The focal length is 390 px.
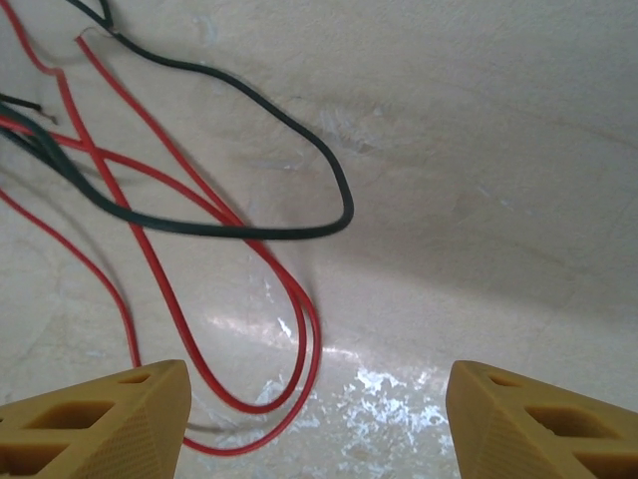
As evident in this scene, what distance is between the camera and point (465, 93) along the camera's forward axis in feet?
0.462

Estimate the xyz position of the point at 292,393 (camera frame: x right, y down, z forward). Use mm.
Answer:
(-11, 69, 173)

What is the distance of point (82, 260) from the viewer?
198 mm

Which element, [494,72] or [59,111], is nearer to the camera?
[494,72]

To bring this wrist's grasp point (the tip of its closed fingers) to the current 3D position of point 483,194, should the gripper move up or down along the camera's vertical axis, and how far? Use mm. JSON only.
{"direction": "up", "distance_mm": 50}

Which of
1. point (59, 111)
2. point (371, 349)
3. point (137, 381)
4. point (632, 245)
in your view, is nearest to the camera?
point (137, 381)

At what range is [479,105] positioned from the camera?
0.140 metres

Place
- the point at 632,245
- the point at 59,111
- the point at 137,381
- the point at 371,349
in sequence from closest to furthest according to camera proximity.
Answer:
the point at 137,381
the point at 632,245
the point at 371,349
the point at 59,111

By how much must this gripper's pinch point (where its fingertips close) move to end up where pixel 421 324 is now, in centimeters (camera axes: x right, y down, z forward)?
(4.0, 0.1, 6.0)

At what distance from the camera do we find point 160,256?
0.185 m

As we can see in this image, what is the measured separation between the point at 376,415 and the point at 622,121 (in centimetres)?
14.0

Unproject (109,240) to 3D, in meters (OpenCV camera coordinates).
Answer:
(-0.103, 0.002, 0.193)

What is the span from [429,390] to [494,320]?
3.8cm

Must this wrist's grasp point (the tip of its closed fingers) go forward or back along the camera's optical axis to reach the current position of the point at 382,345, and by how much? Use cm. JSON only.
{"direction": "forward", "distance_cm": 6.6}

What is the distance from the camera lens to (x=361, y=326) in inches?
6.35

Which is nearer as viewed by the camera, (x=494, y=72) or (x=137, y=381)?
(x=137, y=381)

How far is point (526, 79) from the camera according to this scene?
0.442ft

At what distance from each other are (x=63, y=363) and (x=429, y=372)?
0.191m

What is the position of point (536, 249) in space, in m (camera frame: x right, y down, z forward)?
(0.079, 0.005, 0.140)

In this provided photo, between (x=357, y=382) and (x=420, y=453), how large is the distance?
38 millimetres

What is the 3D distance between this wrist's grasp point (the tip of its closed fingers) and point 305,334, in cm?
7.4

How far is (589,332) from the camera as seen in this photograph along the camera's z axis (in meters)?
0.138

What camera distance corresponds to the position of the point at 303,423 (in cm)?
17.4

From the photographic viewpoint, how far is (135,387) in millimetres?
77

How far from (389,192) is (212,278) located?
0.088 metres
